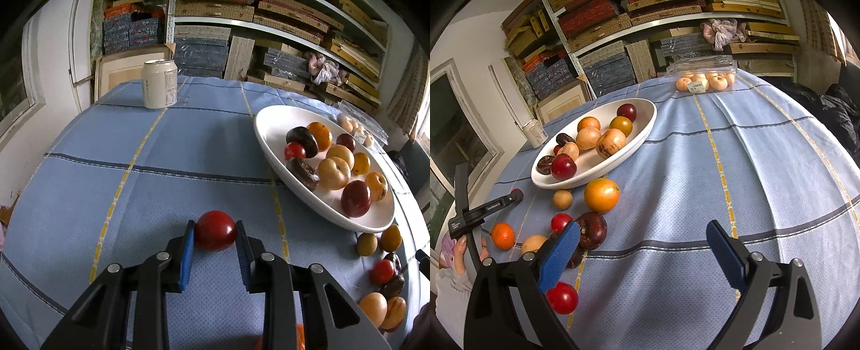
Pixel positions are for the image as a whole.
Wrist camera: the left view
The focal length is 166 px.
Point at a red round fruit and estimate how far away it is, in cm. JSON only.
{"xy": [215, 233], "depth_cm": 10.4}
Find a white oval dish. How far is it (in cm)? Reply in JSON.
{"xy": [271, 129], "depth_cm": 21.9}
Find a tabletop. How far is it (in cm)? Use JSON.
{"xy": [161, 151], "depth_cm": 18.6}
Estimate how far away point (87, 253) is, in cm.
9.7
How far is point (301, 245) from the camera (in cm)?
12.8
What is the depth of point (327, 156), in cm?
18.3
